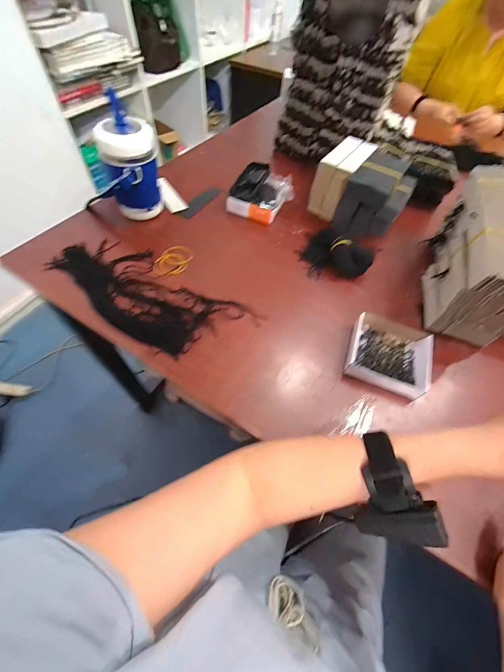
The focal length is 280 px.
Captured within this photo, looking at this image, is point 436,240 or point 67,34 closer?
point 436,240

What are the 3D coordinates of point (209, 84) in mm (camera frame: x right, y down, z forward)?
(-300, -1776, 1975)

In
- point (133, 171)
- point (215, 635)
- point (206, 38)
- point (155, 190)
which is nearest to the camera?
point (215, 635)

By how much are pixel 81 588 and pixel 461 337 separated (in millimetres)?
519

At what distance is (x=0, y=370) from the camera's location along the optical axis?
1.109 meters

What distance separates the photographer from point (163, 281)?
469mm

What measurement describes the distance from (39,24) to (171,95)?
0.906 meters

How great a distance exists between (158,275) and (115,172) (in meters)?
0.178

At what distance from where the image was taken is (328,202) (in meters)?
0.575

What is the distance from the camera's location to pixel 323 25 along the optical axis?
0.557m

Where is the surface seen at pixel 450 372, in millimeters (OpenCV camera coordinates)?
(298, 54, 420)

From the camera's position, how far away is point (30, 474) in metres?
0.982

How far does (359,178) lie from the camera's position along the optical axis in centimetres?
51.6

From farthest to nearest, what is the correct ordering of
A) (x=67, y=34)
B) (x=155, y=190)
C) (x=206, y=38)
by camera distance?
(x=206, y=38) → (x=67, y=34) → (x=155, y=190)

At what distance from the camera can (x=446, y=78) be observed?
1.033 meters

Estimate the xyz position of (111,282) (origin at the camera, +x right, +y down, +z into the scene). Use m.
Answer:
(-0.229, -0.087, 0.455)

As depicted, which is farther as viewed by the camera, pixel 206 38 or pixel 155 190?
pixel 206 38

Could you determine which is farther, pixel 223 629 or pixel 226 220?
pixel 226 220

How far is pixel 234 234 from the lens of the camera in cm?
57.1

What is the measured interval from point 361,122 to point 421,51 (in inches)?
32.75

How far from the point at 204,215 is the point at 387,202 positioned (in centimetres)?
36.1

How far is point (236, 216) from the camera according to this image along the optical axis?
59.3 cm

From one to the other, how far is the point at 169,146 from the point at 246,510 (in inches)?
70.49
